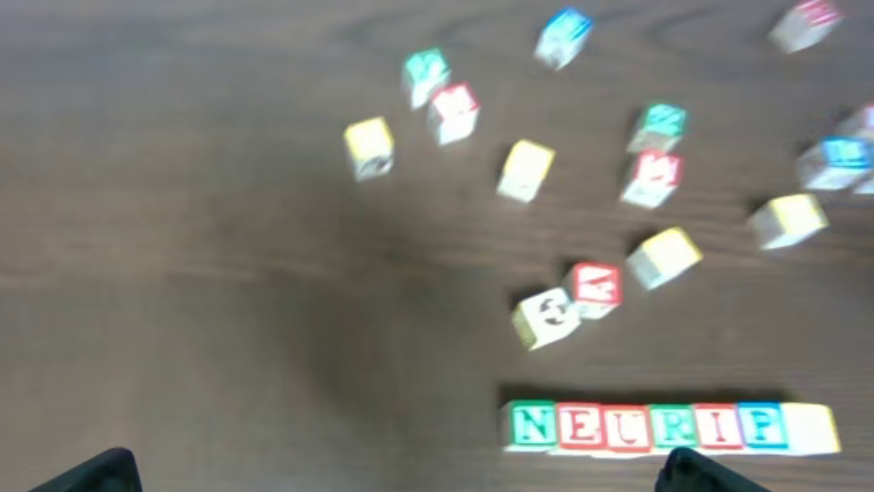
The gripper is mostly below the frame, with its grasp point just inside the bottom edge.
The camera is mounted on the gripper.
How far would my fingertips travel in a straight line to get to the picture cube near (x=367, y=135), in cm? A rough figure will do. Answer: 35 cm
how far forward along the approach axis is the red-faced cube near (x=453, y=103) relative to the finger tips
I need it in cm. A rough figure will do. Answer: 38 cm
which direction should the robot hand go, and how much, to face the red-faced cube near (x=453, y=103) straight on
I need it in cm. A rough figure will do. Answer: 5 cm to the right, then 2 cm up
